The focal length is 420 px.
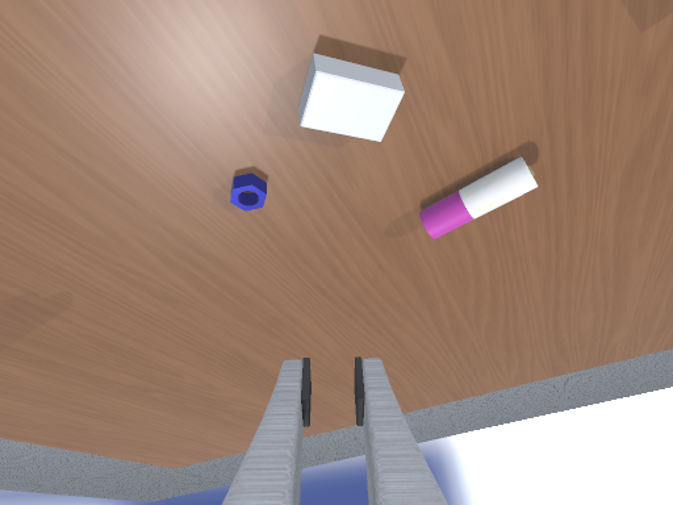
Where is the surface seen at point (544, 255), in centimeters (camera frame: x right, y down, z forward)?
(17.3, 0.3, 35.1)

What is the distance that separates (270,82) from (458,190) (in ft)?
0.458

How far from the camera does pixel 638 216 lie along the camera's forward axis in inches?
12.65

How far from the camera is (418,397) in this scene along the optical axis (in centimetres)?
62.1

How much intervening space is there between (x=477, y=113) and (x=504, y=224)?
108 mm

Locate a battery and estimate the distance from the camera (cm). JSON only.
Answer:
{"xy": [479, 197], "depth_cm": 25.8}

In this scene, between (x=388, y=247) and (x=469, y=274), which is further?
(x=469, y=274)

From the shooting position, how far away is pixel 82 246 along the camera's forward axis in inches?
10.89

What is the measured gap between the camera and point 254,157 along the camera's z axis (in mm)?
235

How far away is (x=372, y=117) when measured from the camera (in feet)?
0.668

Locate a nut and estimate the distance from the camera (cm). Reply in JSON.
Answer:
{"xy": [249, 197], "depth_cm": 25.4}

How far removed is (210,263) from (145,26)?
0.167 metres

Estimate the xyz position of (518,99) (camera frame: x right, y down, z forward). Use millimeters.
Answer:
(97, -81, 224)

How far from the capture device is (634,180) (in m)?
0.288

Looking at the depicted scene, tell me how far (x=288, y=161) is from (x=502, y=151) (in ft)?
0.420

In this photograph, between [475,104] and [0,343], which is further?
[0,343]

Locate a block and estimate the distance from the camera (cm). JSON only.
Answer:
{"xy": [348, 97], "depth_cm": 19.3}

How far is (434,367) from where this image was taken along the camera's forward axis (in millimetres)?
529

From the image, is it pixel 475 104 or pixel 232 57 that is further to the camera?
pixel 475 104

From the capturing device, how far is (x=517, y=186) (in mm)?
249
